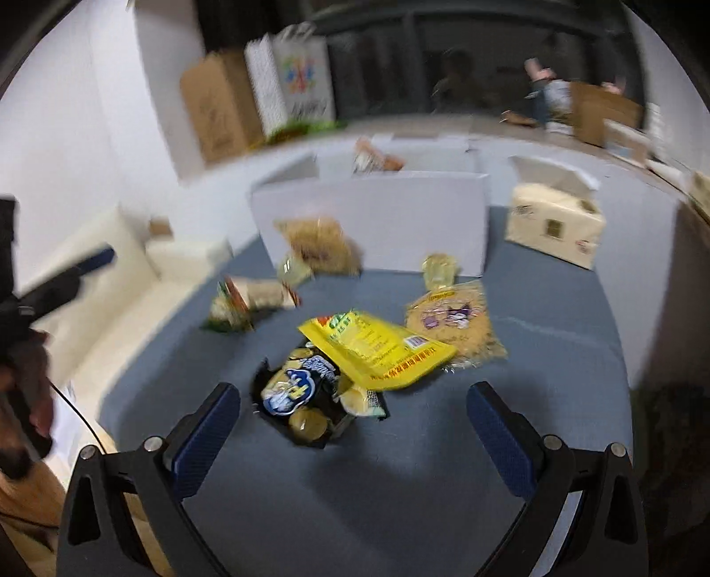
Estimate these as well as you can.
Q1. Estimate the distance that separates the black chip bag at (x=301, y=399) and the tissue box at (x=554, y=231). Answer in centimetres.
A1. 34.3 cm

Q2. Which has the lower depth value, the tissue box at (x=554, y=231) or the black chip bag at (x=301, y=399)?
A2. I'd say the black chip bag.

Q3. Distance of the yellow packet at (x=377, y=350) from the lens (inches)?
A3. 7.7 in or so.

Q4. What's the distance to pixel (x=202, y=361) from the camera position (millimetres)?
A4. I'd say 273 mm.

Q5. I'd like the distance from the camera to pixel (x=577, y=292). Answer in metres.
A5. Estimated at 0.236 m.

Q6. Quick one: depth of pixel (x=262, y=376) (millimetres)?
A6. 198 mm or so.

